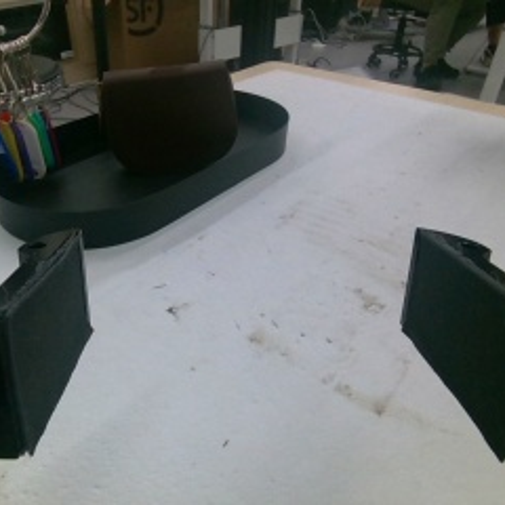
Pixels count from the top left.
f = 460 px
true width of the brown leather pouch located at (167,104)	10.6 cm
